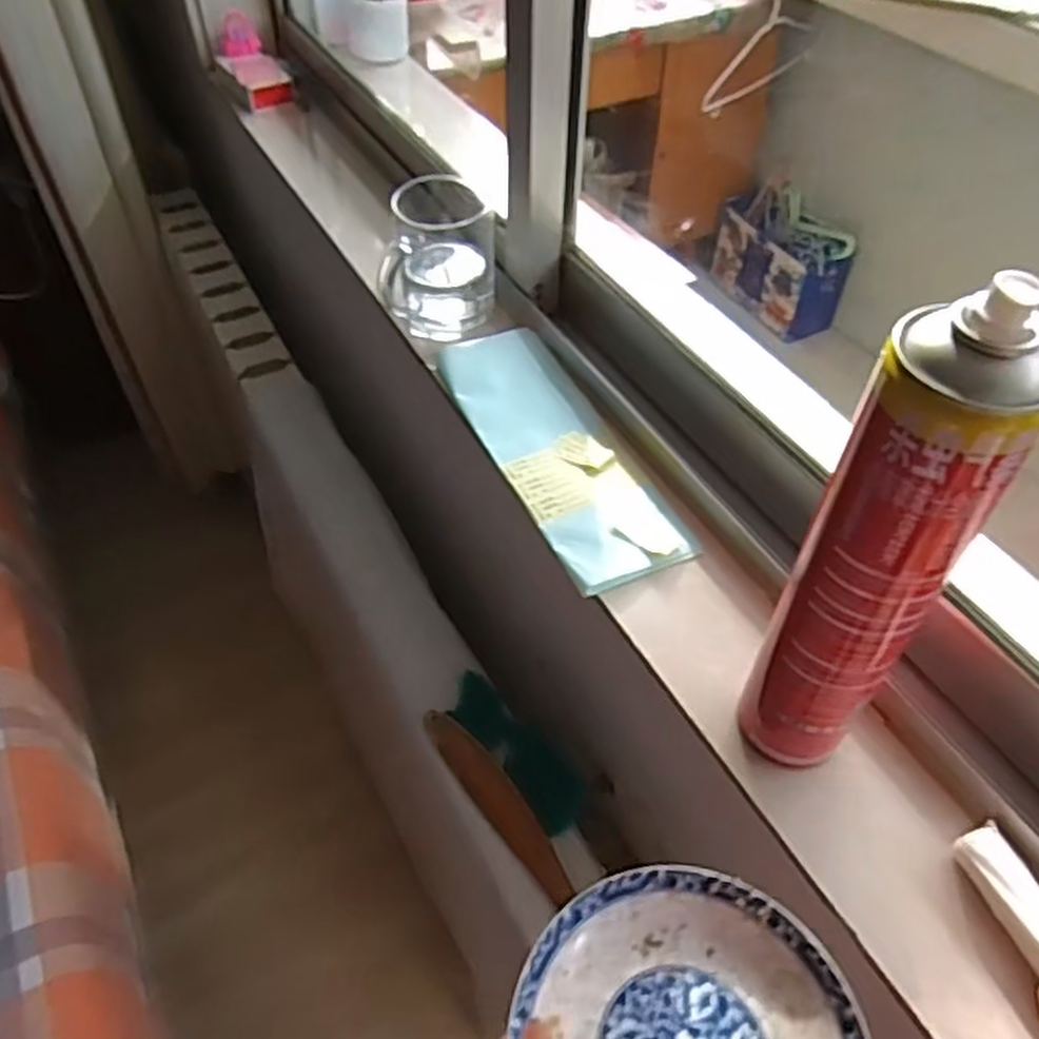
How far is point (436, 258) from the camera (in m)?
0.722
